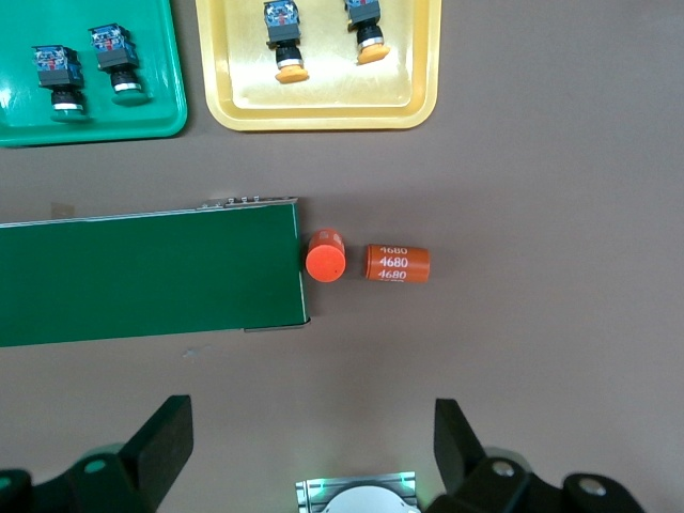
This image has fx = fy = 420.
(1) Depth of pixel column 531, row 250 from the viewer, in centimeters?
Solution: ~56.8 cm
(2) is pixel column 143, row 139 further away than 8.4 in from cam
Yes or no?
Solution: yes
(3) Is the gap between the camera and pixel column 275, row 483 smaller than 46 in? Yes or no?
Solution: yes
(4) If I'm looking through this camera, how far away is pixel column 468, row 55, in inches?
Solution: ~19.3 in
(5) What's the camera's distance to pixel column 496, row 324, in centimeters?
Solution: ~60.1 cm
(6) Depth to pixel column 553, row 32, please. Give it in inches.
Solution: ~19.1 in
